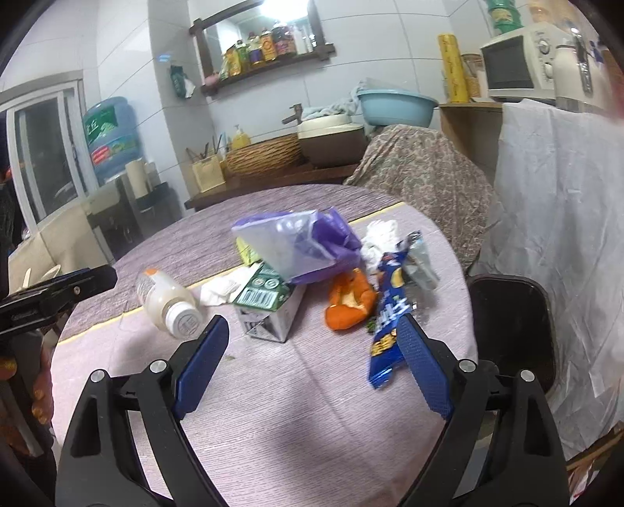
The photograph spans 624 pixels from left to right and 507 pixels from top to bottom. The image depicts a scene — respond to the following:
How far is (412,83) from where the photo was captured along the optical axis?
3.087ft

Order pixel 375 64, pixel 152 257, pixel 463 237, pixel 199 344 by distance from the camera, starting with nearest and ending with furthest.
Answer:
pixel 199 344 < pixel 152 257 < pixel 463 237 < pixel 375 64

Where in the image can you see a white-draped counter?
(565, 233)

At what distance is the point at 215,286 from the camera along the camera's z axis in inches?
10.88

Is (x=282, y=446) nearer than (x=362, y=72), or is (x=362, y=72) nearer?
(x=282, y=446)

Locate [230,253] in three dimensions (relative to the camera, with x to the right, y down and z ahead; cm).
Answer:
(-14.4, 0.3, 40.0)

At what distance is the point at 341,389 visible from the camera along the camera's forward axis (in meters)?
0.164

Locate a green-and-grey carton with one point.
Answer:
(265, 304)

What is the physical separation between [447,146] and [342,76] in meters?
0.681

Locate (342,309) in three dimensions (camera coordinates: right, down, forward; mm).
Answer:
(26, 50, 207)

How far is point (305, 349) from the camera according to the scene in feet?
0.676

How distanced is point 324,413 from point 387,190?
0.791m

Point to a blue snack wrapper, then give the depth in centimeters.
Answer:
(390, 323), 15.1 centimeters

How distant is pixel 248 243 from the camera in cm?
22.3

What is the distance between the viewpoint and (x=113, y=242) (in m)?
0.925

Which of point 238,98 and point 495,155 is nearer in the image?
point 495,155

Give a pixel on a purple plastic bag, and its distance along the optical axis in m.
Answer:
(300, 245), 0.192 m

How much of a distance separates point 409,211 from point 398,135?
0.486 meters

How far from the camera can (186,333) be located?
0.214 metres

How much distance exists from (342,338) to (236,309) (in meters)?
0.100

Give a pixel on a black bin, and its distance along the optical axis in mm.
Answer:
(511, 332), 418 mm

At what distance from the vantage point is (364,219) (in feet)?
1.315
